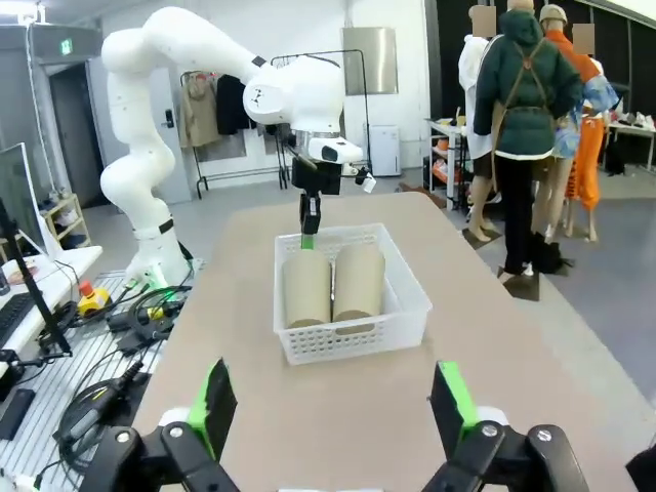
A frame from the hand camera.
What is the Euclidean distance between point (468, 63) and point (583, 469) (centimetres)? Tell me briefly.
The distance separating point (468, 63) and point (583, 469) is roughly 212.4 cm.
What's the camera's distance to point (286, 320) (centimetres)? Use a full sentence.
The distance between the camera and point (286, 320) comes out to 50.9 cm.
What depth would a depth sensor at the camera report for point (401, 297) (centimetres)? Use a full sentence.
The estimated depth of point (401, 297) from the camera is 60.0 cm.
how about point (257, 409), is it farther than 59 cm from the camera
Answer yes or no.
no
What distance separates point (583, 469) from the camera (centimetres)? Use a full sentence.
The distance between the camera and point (583, 469) comes out to 29.5 cm.
